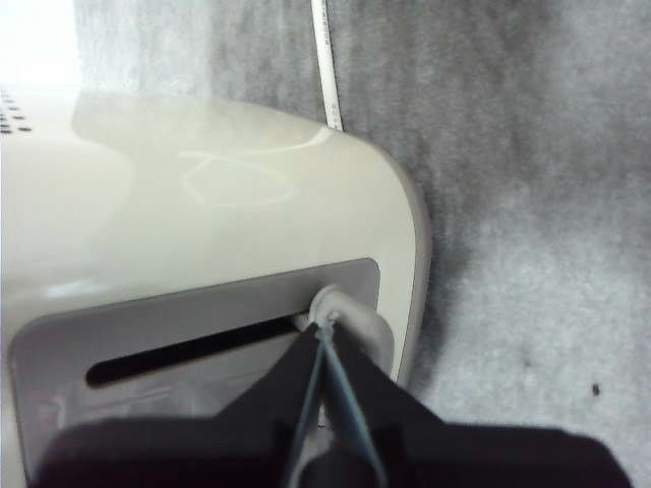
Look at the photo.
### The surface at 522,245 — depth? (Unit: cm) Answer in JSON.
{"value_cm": 16.3}

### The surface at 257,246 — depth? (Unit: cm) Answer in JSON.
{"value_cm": 13.4}

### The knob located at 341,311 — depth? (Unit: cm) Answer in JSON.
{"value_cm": 13.9}

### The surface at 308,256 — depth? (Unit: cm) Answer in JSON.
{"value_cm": 14.4}

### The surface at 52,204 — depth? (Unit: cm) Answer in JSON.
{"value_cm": 11.2}

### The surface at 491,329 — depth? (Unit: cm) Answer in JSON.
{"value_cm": 17.6}

